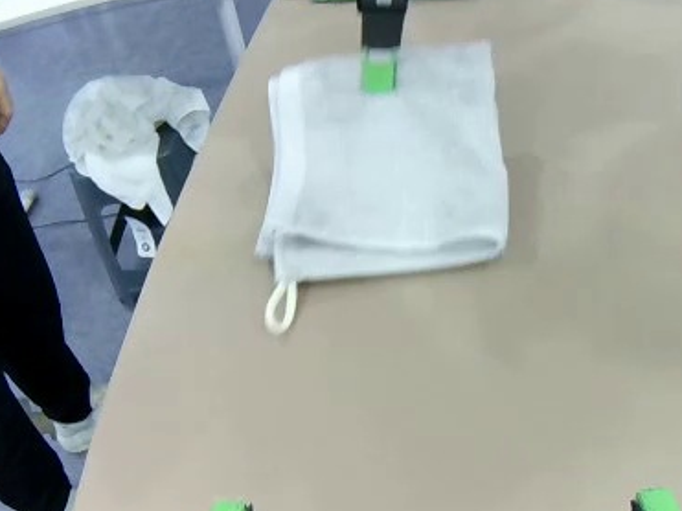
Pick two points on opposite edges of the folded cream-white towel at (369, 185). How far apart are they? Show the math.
Actual size: about 17.1 cm
Opposite edges: (269, 199), (506, 168)
Apparent size = sqrt((506 - 269)^2 + (199 - 168)^2) = 239 px
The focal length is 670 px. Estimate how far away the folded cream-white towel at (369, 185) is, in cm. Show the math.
Depth = focal length * actual size / apparent size = 670 * 17.1 / 239 = 47.9 cm
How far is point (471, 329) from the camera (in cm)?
42.3
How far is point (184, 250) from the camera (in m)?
0.478
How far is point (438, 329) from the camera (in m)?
0.424
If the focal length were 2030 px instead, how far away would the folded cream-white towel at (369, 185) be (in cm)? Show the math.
Depth = focal length * actual size / apparent size = 2030 * 17.1 / 239 = 145.2 cm
